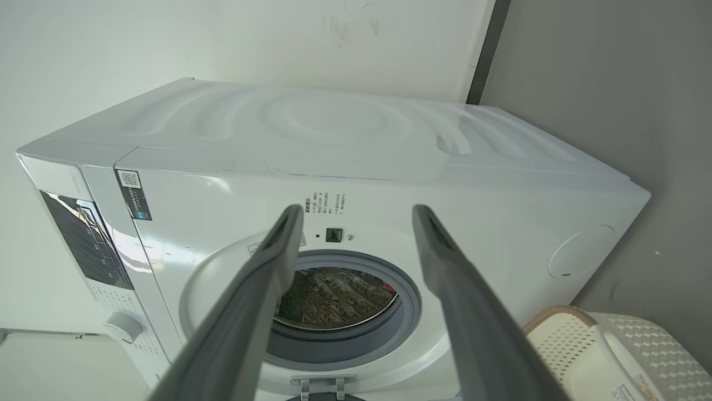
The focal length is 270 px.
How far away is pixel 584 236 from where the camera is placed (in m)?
0.414

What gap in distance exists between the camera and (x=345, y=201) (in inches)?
13.21

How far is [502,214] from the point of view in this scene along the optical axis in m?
0.372

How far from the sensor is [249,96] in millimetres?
588

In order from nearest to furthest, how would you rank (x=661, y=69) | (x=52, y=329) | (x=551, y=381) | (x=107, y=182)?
(x=551, y=381)
(x=107, y=182)
(x=661, y=69)
(x=52, y=329)

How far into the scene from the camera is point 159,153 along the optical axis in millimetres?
321

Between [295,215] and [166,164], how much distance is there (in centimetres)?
27.6

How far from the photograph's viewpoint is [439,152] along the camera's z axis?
431mm

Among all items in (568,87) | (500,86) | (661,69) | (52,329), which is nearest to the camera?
(661,69)

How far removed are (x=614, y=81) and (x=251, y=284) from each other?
671 mm

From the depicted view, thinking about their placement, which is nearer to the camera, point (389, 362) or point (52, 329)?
point (389, 362)

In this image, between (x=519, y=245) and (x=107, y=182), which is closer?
(x=107, y=182)

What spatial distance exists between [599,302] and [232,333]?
64.4 cm

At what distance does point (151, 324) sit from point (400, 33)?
2.923ft

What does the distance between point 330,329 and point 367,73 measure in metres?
0.724

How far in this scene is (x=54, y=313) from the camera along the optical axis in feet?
3.857

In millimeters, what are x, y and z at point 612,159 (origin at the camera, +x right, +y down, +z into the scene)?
(458, -68, 475)

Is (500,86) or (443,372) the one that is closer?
(443,372)

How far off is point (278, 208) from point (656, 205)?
558mm

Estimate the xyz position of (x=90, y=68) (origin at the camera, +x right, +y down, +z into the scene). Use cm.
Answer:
(-75.9, -36.8, 75.6)

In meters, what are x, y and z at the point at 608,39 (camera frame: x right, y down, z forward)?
(0.465, -0.288, 0.481)

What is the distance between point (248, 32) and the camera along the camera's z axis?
2.484 ft

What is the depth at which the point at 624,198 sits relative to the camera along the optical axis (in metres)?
0.385
